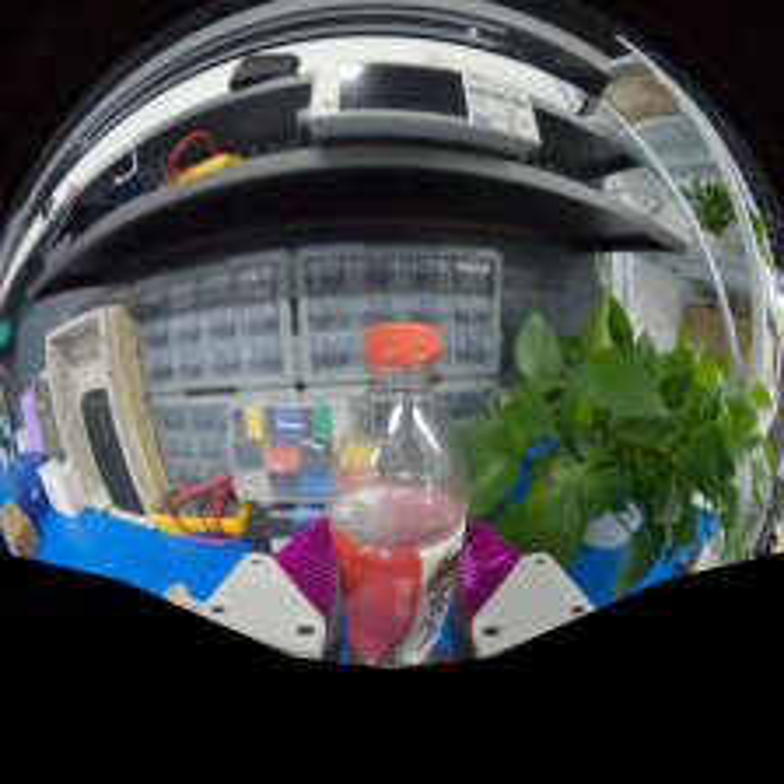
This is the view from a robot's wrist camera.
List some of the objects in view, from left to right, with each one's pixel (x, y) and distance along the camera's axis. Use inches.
clear plastic drawer cabinet: [190, 432], 15.6 in
clear plastic drawer cabinet: [225, 323], 14.1 in
colorful component box: [281, 453], 14.4 in
clear plastic drawer cabinet: [341, 288], 14.5 in
clear plastic drawer cabinet: [467, 400], 17.2 in
blue plastic object: [593, 568], 11.0 in

